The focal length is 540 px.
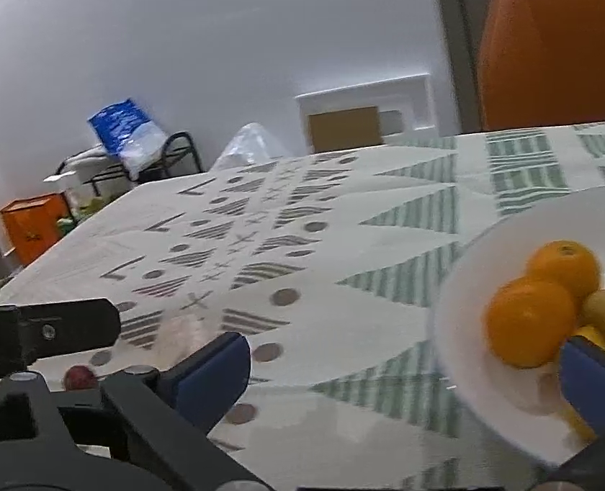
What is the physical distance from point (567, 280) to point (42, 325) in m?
0.222

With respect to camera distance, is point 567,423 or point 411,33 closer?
point 567,423

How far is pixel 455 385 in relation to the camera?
187mm

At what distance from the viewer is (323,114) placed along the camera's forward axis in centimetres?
177.3

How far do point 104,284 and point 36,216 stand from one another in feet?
7.301

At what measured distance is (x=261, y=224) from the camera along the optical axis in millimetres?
454

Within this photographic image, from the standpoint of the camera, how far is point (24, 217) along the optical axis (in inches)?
94.01

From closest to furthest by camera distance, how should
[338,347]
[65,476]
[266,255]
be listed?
[65,476]
[338,347]
[266,255]

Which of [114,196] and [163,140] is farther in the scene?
[114,196]

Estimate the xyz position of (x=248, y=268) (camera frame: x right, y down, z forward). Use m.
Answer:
(-0.038, 0.016, 0.376)

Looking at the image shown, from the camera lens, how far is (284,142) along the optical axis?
6.309 feet

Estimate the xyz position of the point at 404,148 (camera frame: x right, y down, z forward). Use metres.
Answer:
(0.101, -0.097, 0.526)

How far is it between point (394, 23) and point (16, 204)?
201.6cm

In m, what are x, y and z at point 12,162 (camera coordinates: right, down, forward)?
(-1.509, -0.390, 2.456)

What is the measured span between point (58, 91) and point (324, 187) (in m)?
2.099

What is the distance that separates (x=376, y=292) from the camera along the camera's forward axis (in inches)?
12.49

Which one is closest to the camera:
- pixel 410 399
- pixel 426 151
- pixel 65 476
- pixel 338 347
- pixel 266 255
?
pixel 65 476

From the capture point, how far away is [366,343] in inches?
11.14

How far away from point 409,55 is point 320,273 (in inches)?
57.53

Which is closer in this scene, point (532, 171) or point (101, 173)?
point (532, 171)

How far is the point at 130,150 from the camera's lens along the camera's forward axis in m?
1.916

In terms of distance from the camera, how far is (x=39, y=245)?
244.1cm

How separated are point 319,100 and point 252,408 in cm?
160.1
